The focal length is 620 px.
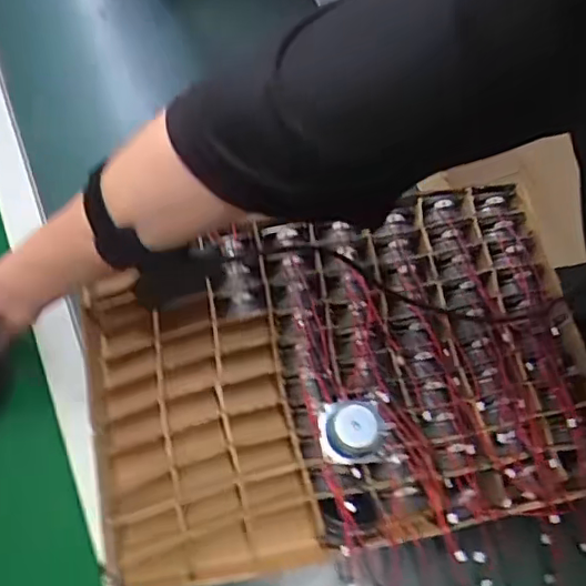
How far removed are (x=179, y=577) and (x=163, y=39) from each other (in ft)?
2.14

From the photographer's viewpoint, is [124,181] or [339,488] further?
[339,488]

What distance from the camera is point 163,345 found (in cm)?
57.2

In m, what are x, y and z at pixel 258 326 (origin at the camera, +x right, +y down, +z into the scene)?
(-0.033, 0.032, 0.580)

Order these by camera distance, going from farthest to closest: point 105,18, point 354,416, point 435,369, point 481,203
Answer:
point 105,18
point 481,203
point 435,369
point 354,416

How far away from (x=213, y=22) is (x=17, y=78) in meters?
0.27

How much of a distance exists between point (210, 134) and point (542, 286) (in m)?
0.39

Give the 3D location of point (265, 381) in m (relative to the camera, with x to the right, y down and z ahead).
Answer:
(-0.025, 0.081, 0.566)

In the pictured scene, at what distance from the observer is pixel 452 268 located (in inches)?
24.12

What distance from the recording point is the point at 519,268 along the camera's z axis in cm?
61.8

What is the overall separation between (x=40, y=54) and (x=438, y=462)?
69.4 cm

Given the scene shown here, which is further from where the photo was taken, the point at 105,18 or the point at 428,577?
the point at 105,18

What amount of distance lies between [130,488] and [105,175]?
0.911 ft

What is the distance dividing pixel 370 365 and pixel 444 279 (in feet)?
0.38

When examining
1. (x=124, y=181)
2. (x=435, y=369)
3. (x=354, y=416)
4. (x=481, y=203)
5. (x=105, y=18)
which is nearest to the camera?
(x=124, y=181)

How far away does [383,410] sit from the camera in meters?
0.56

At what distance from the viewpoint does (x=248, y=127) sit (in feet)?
1.22

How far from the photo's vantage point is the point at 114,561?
503mm

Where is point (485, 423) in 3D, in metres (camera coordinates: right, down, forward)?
(0.174, 0.118, 0.562)

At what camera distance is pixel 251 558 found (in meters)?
0.55

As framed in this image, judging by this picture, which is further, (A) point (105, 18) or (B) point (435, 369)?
(A) point (105, 18)

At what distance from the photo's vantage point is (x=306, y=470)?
1.764ft

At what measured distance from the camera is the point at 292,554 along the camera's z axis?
0.55m
